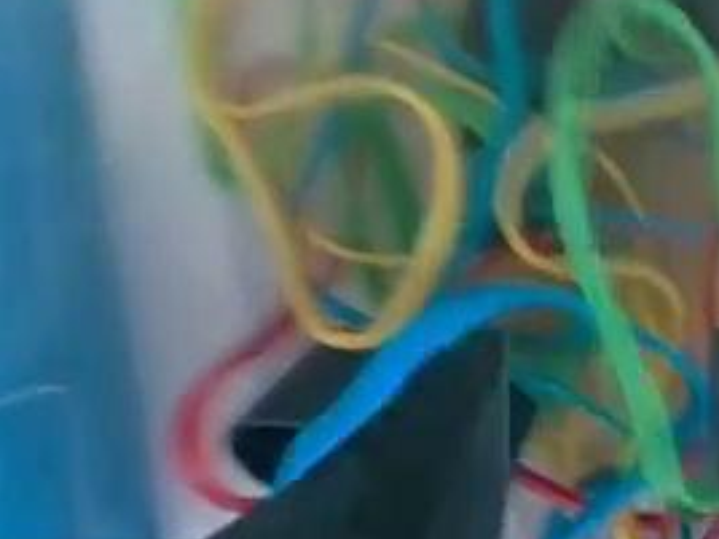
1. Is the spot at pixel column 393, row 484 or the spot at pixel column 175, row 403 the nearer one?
The spot at pixel column 393, row 484.
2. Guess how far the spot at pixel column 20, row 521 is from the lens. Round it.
16 cm.
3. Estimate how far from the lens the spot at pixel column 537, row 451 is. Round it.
14 cm.
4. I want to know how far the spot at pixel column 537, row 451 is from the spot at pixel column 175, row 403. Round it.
7 cm.
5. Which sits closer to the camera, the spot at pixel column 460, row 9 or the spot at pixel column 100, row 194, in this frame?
The spot at pixel column 460, row 9.
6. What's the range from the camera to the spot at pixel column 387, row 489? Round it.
7 cm.
